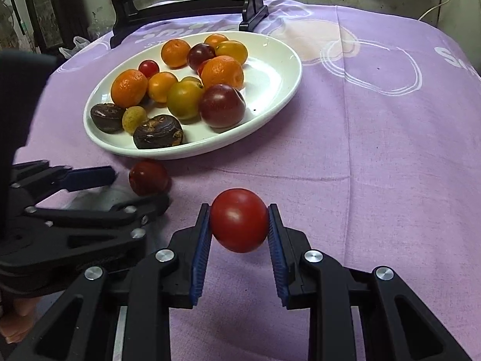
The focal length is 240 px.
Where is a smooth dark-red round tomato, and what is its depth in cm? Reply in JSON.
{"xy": [239, 216], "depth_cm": 10.7}
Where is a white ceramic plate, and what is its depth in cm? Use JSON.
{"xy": [272, 68], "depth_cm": 27.7}
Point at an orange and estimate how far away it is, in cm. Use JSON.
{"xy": [129, 86], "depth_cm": 21.9}
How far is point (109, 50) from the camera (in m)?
0.476
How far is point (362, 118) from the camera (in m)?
0.212
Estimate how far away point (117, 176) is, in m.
0.205
